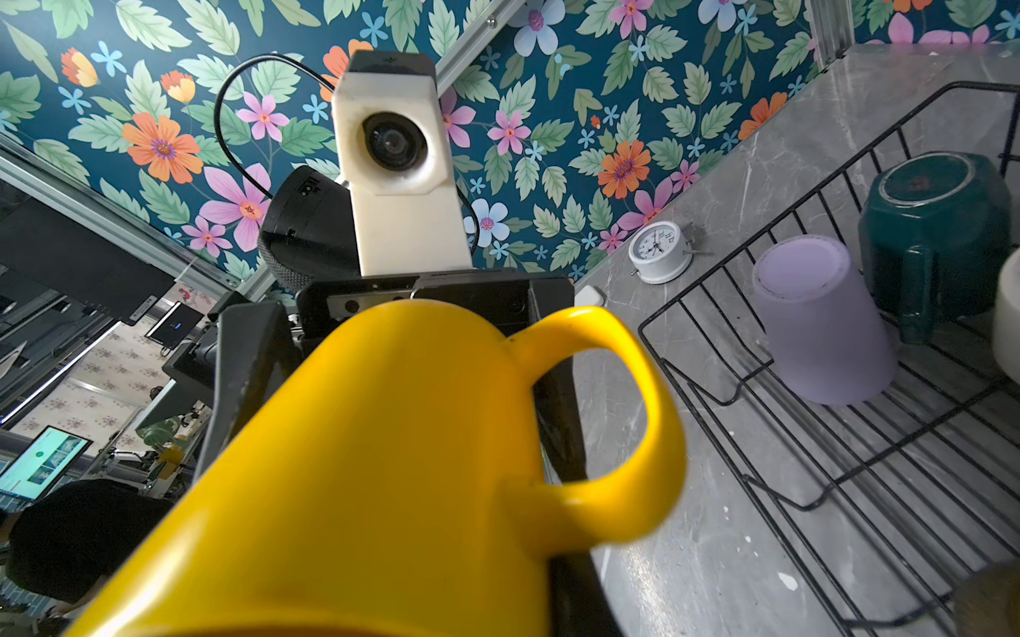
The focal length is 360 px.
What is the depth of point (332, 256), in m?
0.211
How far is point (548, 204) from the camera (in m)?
0.675
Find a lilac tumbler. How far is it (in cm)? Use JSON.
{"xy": [821, 324], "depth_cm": 25.6}
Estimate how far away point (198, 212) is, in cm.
56.2
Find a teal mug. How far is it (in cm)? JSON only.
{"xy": [933, 220], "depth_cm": 24.6}
